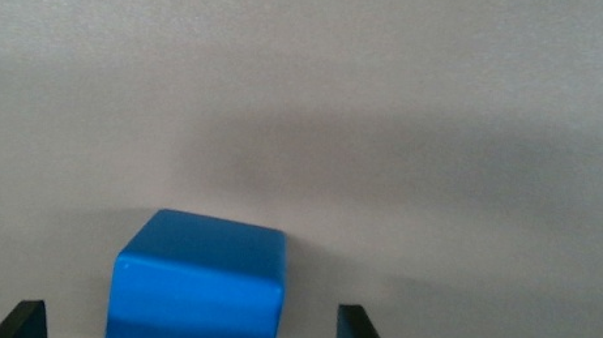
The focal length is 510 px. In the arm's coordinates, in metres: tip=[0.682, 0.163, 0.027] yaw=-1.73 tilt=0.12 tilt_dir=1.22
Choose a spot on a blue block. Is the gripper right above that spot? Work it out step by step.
Blue block: at (199, 281)
Where the gripper would land: (197, 317)
Offset right in the picture ≈ 0.005 m
Offset up in the picture ≈ 0.021 m
Picture right, in the arm's axes = (cos(yaw), sin(yaw)) = (cos(-1.73), sin(-1.73)) = (-0.159, -0.987)
Picture up, in the arm's axes = (-sin(yaw), cos(yaw)) = (0.987, -0.159)
Move = offset right · picture right + offset up · picture up = 0.005 · (-0.159, -0.987) + 0.021 · (0.987, -0.159) = (0.020, -0.008) m
Target = tip + move = (0.682, 0.163) + (0.020, -0.008) = (0.702, 0.155) m
Distance to move = √(0.020² + (-0.008)²) = 0.022 m
Lined up (within 0.02 m)? 0.022 ≥ 0.02, so no
